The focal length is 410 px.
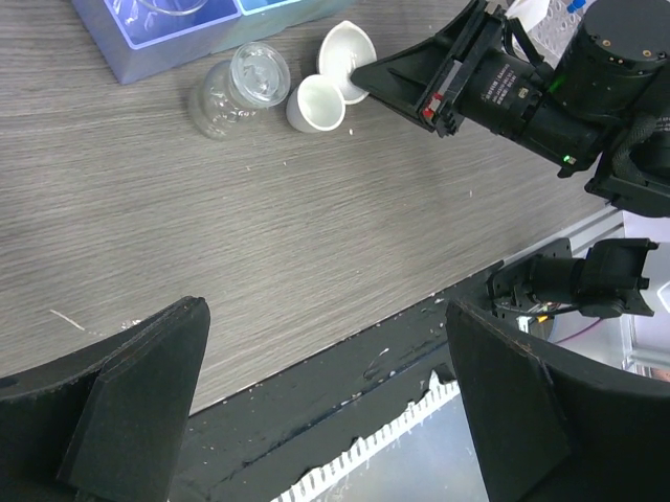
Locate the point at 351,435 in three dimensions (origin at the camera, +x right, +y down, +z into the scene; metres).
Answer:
(0.015, 0.179, 0.402)

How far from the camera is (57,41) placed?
26.1 centimetres

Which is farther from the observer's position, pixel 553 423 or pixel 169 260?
pixel 169 260

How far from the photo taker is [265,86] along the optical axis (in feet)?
0.81

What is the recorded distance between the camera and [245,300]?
338mm

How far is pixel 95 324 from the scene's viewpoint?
27.8 cm

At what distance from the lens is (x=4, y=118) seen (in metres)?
0.25

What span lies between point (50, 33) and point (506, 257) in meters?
0.52

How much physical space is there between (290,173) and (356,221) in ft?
0.27

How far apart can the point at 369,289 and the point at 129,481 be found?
331 millimetres

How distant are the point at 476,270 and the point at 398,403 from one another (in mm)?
189

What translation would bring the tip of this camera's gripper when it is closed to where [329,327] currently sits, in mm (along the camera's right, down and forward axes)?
(-3, 52, 236)

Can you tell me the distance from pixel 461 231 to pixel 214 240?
296mm

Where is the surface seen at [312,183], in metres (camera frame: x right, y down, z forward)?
(-0.021, -0.063, 0.371)

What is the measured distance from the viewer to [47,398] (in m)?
0.06

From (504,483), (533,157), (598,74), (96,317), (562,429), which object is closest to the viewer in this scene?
(562,429)

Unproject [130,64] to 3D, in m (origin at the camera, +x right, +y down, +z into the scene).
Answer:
(-0.123, -0.113, 0.243)

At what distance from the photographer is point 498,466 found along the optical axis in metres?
0.10

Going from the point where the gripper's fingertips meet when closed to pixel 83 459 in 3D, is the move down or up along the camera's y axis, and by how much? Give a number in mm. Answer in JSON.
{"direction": "down", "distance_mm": 19}

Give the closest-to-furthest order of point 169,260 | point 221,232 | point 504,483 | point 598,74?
point 504,483, point 598,74, point 169,260, point 221,232

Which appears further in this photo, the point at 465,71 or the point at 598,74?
the point at 465,71

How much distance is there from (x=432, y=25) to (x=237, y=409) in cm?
44.1

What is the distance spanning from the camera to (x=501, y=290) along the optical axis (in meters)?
0.52

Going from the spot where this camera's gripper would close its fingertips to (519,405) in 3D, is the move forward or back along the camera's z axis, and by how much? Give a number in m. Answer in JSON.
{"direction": "back", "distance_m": 0.058}

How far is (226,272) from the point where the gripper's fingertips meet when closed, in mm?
198

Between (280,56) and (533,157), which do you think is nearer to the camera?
(280,56)

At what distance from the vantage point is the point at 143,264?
0.29 metres
